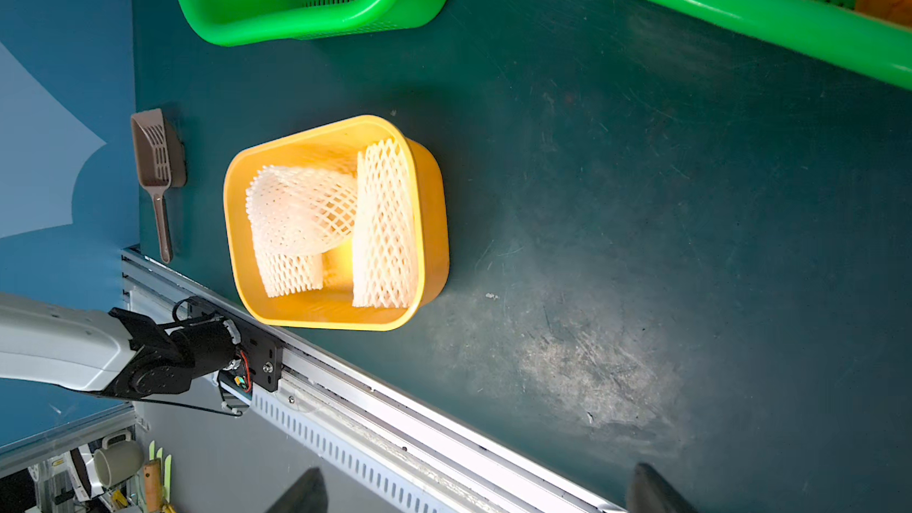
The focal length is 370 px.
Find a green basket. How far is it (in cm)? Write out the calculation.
Position in the image: (237, 9)
Endpoints: (183, 11), (438, 11)
Apparent size = 438 - 183 = 255 px
Actual size ≈ 22.7 cm
Distance from the camera = focal length * actual size / apparent size = 370 * 22.7 / 255 = 32.9 cm
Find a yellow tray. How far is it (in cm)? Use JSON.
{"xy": [328, 146], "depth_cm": 34.2}
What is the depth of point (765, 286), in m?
0.244
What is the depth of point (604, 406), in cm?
30.3
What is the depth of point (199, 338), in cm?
46.6
